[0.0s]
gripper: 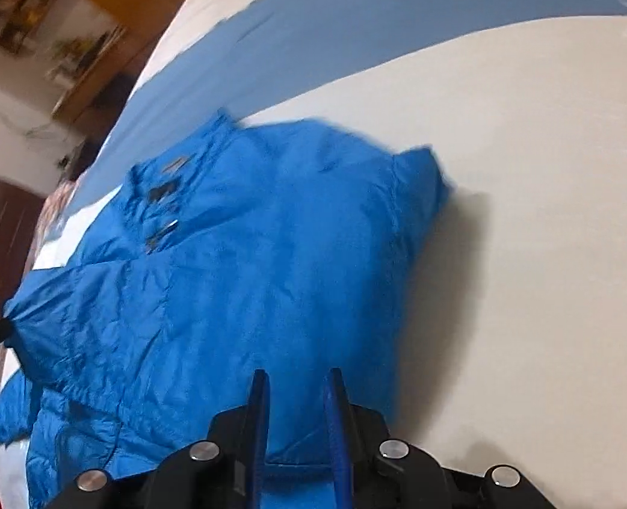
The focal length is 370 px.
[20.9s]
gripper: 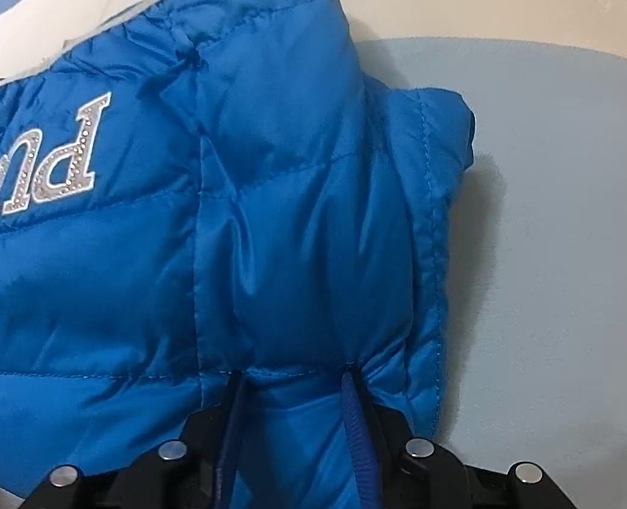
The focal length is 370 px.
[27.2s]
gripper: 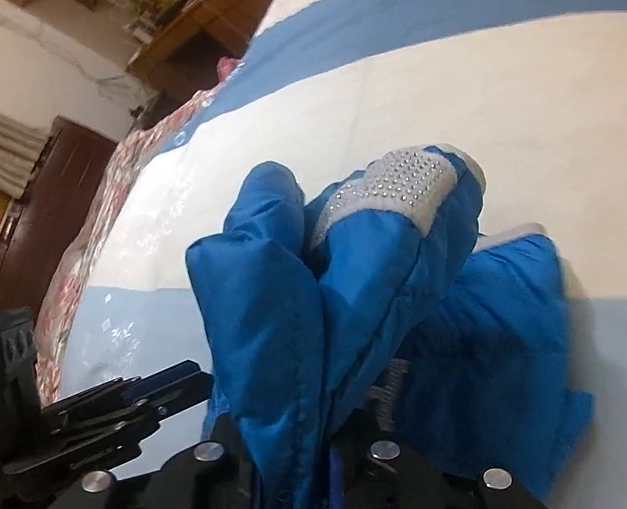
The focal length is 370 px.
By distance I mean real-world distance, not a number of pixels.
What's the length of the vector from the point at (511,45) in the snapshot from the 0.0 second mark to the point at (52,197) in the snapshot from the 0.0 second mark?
About 103.0 inches apart.
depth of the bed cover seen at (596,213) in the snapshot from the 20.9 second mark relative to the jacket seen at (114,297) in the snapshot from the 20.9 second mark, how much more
About 0.8 inches further away.
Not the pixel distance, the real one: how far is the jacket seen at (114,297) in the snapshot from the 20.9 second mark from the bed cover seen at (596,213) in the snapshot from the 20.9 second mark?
Somewhere around 7.5 inches.
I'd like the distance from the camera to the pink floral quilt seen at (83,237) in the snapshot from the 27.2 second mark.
Close to 75.7 inches.
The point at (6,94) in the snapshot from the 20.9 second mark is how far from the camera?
Approximately 6.2 inches.
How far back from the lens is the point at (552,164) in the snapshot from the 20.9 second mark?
I'd say 5.3 inches.
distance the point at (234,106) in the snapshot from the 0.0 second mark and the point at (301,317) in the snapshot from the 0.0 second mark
Just about 11.4 inches.
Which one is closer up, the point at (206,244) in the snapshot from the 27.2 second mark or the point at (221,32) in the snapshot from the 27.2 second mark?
Should be the point at (206,244) in the snapshot from the 27.2 second mark.
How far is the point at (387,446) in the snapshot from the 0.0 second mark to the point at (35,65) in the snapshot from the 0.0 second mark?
It's about 138.9 inches.
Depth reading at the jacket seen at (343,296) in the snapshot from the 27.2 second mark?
Roughly 3.7 inches.
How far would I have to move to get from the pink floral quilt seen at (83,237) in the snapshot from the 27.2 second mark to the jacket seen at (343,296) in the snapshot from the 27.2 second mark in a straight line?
Estimated: 90.4 inches.
